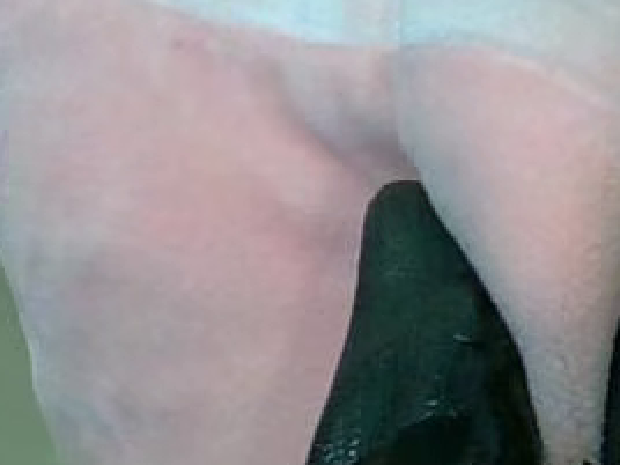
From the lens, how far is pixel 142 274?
128 millimetres

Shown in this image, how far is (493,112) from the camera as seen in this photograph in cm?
7.2

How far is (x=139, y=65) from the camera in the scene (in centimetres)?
13.9

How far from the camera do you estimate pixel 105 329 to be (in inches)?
5.20

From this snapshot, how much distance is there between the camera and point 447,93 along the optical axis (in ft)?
0.26

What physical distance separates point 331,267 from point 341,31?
2.9 cm

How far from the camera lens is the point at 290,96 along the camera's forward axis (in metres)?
0.12

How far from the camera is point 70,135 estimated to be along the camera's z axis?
0.467ft

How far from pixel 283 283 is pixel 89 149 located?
40 millimetres

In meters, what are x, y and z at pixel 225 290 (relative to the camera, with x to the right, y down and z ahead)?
(-0.010, 0.007, 0.121)

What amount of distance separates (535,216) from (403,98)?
0.104 ft

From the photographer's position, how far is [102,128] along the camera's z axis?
0.14 metres

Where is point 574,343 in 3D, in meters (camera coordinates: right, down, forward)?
(0.018, 0.008, 0.063)

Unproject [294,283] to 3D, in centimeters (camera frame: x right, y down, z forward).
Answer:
(-0.2, 0.6, 11.7)

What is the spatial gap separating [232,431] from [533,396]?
6.1 centimetres

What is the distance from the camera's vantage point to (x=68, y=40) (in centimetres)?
15.1

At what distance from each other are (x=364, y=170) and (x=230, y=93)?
25mm

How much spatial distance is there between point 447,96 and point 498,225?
0.02 metres
